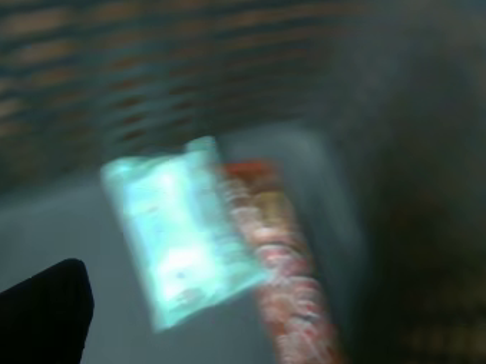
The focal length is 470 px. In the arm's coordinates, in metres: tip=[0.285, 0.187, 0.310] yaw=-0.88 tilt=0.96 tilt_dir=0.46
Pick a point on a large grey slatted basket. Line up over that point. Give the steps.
Large grey slatted basket: pixel (311, 22)
Where the gripper would land: (183, 339)
Offset right in the picture ~ 0.051 m
Offset up in the picture ~ 0.197 m
Picture right, in the arm's axes = (cos(yaw), sin(yaw)) = (cos(-0.88), sin(-0.88)) = (0.637, -0.771)
Picture up, in the arm's axes = (-sin(yaw), cos(yaw)) = (0.771, 0.637)
Move = offset right * picture right + offset up * picture up = 0.051 * (0.637, -0.771) + 0.197 * (0.771, 0.637) = (0.184, 0.086) m
New position = tip + move = (0.285, 0.187) + (0.184, 0.086) = (0.469, 0.273) m
Distance to move = sqrt(0.184**2 + 0.086**2) = 0.203 m
Lined up already (within 0.02 m)? 0.203 >= 0.02, so no
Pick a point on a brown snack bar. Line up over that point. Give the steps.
Brown snack bar: pixel (293, 301)
Where the gripper would land: (183, 339)
Offset right in the picture ~ 0.082 m
Offset up in the picture ~ 0.029 m
Picture right, in the arm's axes = (cos(yaw), sin(yaw)) = (cos(-0.88), sin(-0.88)) = (0.637, -0.771)
Picture up, in the arm's axes = (-sin(yaw), cos(yaw)) = (0.771, 0.637)
Move = offset right * picture right + offset up * picture up = 0.082 * (0.637, -0.771) + 0.029 * (0.771, 0.637) = (0.075, -0.045) m
New position = tip + move = (0.285, 0.187) + (0.075, -0.045) = (0.360, 0.142) m
Distance to move = sqrt(0.075**2 + (-0.045)**2) = 0.087 m
Lined up already (within 0.02 m)? 0.087 >= 0.02, so no
